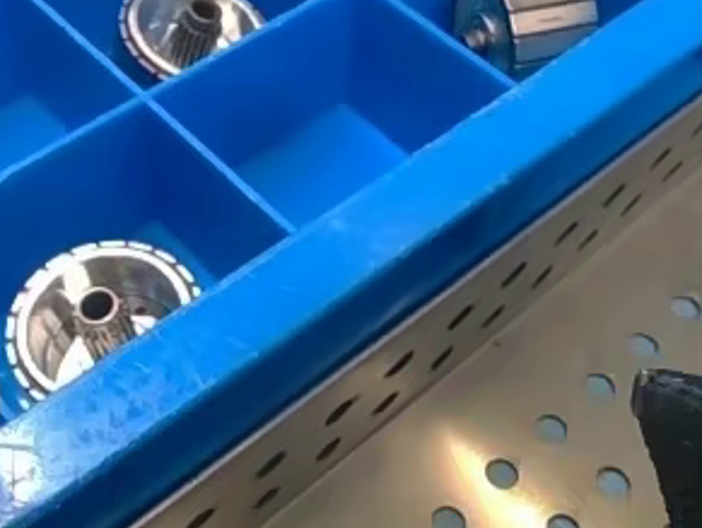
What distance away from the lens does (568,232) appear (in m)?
0.203

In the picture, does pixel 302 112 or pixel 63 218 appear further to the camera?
pixel 302 112

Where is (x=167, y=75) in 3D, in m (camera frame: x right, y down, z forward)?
(-0.039, -0.040, 0.201)

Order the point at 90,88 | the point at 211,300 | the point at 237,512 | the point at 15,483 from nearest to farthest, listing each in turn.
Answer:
the point at 15,483 → the point at 211,300 → the point at 237,512 → the point at 90,88

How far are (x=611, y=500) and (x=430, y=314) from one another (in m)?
0.059

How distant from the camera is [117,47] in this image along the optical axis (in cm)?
21.7

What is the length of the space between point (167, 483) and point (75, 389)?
0.024 m

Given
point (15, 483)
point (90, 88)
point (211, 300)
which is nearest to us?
point (15, 483)

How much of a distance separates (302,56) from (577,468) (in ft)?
0.340

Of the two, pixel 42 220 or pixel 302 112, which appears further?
pixel 302 112

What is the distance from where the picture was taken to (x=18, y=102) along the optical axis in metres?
0.222

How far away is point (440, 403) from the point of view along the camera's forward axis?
0.666 feet

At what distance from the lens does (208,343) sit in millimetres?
129

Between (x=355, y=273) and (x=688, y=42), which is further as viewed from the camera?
(x=688, y=42)

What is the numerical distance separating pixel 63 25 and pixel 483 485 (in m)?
0.126

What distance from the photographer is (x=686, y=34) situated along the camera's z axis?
0.182 metres

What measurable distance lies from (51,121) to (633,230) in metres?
0.139

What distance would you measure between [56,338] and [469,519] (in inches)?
3.44

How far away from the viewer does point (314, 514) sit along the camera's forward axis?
0.610 feet

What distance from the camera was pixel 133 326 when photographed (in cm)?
17.9

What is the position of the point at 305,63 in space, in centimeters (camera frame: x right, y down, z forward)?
(-1.0, -4.4, 21.3)

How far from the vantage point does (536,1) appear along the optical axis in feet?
0.709

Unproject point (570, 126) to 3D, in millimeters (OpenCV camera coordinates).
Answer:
(35, -22, 163)
